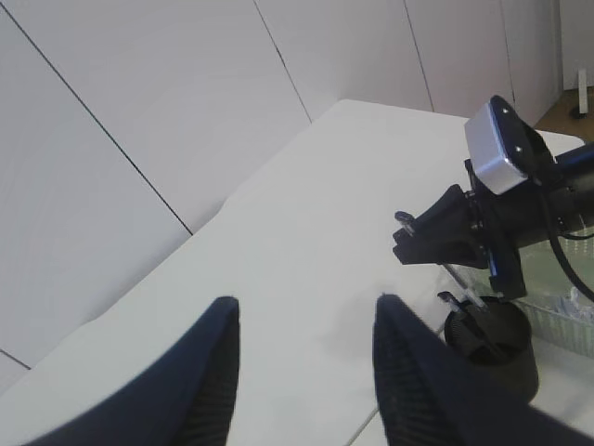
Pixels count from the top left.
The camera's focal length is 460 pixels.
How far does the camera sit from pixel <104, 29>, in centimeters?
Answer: 78.4 cm
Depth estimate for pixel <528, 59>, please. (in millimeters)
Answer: 1670 mm
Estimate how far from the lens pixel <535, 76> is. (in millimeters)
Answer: 1741 mm
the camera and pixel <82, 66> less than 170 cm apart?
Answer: Yep
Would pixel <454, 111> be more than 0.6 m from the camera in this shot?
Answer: Yep
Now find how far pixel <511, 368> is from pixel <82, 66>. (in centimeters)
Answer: 77.3 cm
